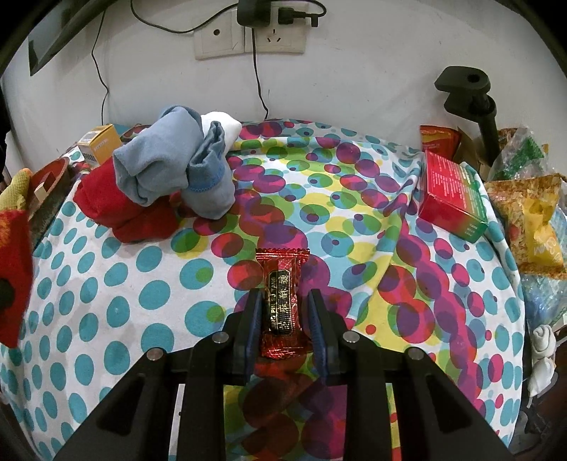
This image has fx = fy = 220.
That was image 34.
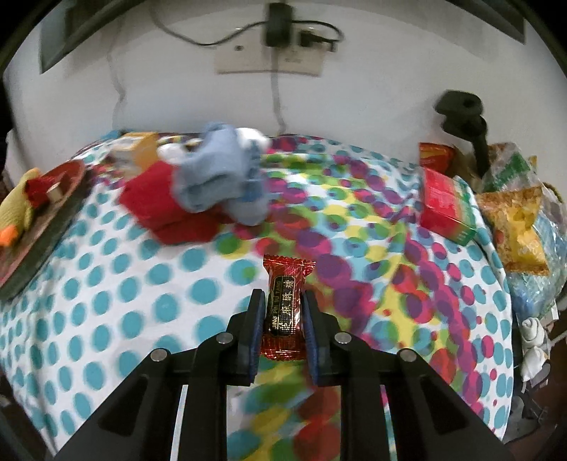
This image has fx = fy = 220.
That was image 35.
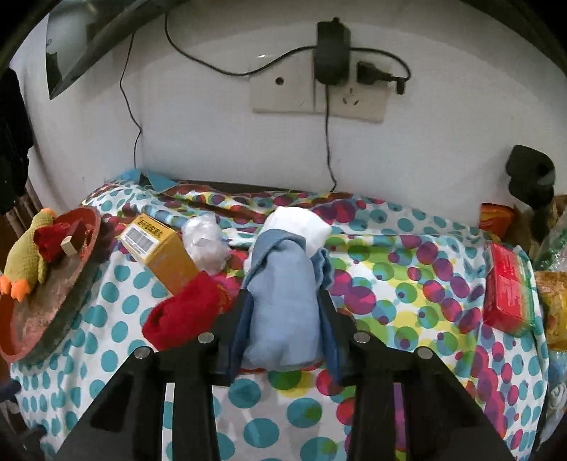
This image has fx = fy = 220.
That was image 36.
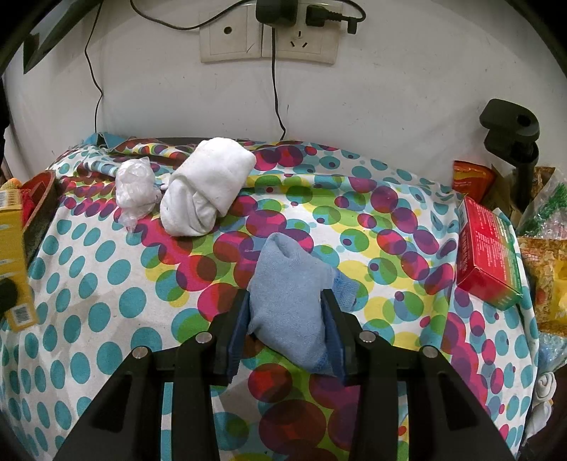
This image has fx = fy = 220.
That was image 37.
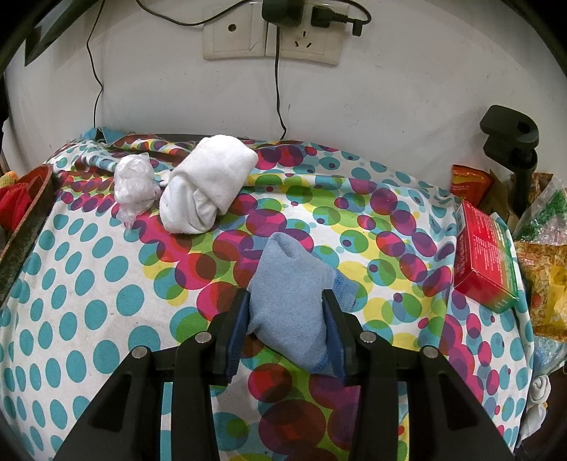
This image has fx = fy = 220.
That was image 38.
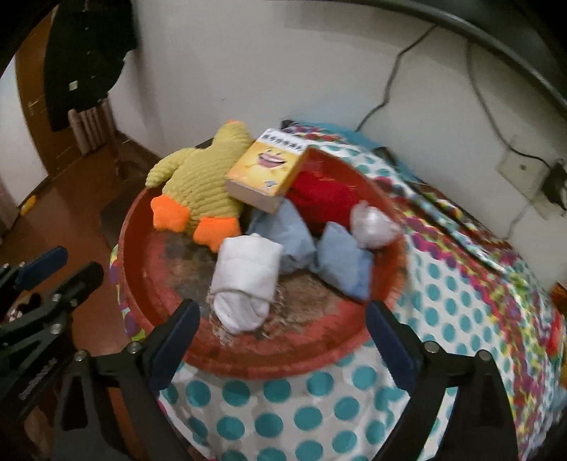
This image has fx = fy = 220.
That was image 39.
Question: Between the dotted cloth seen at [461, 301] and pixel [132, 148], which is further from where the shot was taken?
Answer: pixel [132, 148]

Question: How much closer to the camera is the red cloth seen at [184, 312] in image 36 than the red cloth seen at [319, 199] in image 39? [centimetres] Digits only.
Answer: 11.0

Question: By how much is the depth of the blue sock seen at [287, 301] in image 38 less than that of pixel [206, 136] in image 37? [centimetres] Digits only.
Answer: 18.8

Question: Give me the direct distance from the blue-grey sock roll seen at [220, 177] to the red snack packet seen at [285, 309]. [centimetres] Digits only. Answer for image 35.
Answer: 8.9

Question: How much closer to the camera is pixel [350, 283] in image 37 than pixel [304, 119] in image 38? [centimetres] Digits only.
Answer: 11.0

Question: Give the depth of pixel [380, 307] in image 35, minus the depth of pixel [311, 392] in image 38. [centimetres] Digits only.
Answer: 5.5

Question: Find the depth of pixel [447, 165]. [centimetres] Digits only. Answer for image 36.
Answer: 21.9

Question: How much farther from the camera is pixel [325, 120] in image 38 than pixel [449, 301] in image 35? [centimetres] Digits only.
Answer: 8.6

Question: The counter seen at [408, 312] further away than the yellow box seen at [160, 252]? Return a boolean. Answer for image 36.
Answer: true

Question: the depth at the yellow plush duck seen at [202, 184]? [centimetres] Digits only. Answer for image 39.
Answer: 20.3

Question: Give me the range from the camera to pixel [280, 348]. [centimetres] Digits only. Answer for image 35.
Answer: 10.2

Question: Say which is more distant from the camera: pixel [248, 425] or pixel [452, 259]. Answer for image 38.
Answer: pixel [452, 259]

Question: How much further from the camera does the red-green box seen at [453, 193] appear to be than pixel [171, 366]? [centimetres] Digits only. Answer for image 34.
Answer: 9.8

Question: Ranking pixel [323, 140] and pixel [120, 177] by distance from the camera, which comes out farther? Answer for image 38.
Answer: pixel [323, 140]

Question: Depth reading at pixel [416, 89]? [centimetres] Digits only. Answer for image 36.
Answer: 17.3

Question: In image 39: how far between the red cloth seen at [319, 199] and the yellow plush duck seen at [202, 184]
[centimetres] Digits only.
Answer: 12.1

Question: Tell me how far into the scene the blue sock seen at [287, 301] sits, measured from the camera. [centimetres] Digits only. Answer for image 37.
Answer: 10.5

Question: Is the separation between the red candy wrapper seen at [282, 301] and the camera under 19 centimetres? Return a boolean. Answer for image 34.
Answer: true

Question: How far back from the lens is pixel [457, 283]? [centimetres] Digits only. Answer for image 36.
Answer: 18.4

